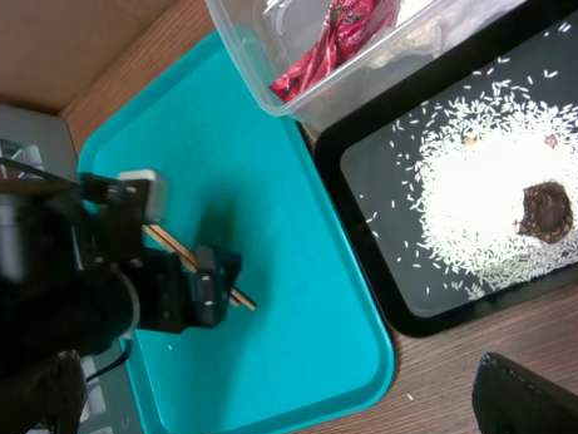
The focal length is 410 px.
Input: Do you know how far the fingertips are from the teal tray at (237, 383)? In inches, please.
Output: 13.7 in
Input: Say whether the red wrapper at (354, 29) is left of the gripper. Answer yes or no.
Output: no
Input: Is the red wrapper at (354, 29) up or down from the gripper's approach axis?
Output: up
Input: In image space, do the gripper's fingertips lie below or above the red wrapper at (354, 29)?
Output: below
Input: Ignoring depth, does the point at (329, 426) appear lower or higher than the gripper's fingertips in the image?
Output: lower
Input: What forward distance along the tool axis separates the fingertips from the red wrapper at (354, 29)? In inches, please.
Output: 11.2 in
